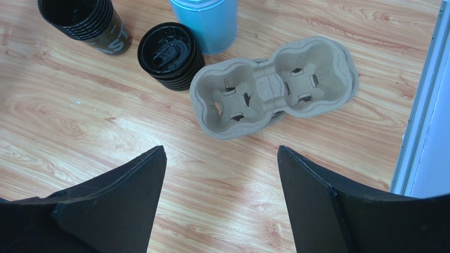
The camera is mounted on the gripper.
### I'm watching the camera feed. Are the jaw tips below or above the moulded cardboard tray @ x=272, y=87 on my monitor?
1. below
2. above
1

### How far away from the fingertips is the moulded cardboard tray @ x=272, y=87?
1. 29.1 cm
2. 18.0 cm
2

